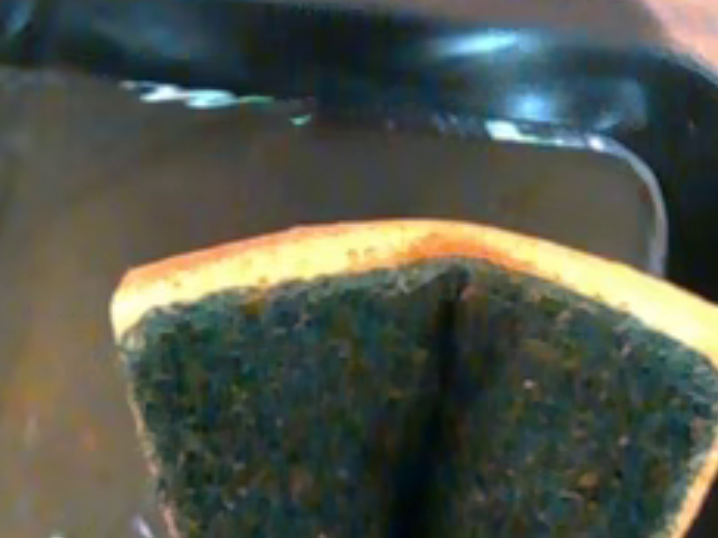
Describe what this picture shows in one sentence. A blurry close-up shows a sponge with a yellow-orange edge and a dark green, creased scouring side, in front of a brownish surface with a glossy black rim.
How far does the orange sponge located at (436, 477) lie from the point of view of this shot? 8.4cm
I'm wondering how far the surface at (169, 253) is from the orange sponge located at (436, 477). 12.2cm
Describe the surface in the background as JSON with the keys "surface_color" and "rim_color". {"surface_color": "brownish grey", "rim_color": "black"}
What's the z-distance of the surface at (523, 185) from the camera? 20.5cm
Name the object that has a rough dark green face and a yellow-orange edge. A scouring sponge
